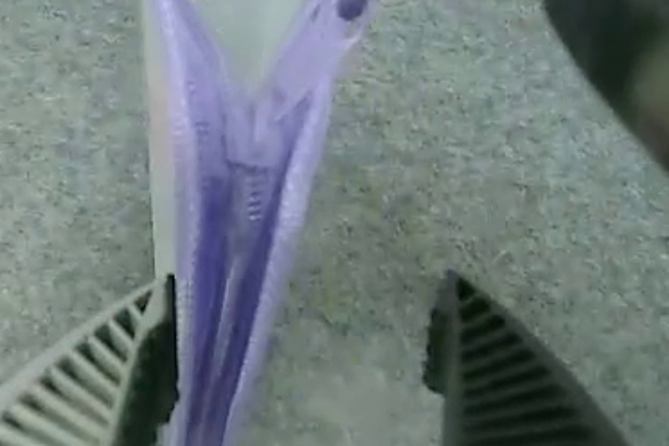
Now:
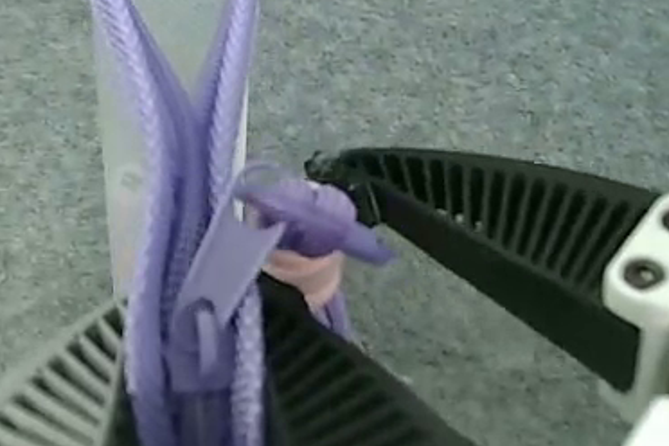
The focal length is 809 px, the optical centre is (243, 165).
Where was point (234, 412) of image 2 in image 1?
moved
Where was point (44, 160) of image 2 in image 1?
[23, 218]
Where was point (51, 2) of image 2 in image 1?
[40, 51]
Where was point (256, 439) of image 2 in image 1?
moved
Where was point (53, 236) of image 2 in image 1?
[28, 300]
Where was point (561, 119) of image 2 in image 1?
[558, 195]
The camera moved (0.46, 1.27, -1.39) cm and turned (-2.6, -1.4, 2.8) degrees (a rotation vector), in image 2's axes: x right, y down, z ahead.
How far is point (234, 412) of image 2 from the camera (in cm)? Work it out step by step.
Match in image 1: it moved, so can't triangulate
Depth by eye: about 10.2 cm
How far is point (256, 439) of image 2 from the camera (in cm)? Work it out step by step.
Match in image 1: it moved, so can't triangulate
Depth by eye: about 10.0 cm
